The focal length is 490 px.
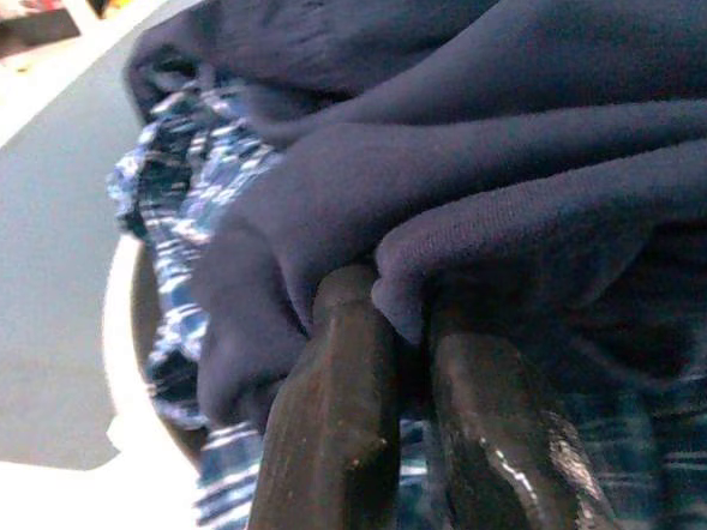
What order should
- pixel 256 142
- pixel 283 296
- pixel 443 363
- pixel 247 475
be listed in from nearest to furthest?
pixel 443 363 < pixel 283 296 < pixel 247 475 < pixel 256 142

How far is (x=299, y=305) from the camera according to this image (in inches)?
3.98

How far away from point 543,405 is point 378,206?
4.3 centimetres

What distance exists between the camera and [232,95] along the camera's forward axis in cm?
18.8

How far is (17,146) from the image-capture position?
0.249m

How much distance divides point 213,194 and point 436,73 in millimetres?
105

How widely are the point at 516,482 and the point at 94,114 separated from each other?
0.304 m

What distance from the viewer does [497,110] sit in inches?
3.96

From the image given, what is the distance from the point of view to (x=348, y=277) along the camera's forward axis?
0.088 meters

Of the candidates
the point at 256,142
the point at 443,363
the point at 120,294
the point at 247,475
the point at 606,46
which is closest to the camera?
the point at 443,363

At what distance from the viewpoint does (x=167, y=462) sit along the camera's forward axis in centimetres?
18.0

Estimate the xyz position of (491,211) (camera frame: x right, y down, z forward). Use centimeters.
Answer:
(2.1, -0.8, 7.4)

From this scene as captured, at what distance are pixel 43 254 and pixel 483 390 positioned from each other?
279 millimetres

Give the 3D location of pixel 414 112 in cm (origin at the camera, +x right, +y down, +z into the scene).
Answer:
(1.4, -3.5, 10.9)

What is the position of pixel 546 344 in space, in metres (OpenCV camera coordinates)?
(0.041, 0.017, 0.102)

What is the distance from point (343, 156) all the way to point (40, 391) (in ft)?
0.882

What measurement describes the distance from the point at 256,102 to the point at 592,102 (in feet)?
0.396

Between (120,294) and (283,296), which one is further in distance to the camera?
(120,294)

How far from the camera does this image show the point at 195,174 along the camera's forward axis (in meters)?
0.203

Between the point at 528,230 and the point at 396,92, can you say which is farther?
the point at 396,92

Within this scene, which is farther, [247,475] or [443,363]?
[247,475]

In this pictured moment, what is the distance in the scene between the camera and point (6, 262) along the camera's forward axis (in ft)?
0.828

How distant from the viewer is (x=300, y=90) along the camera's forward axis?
168 mm
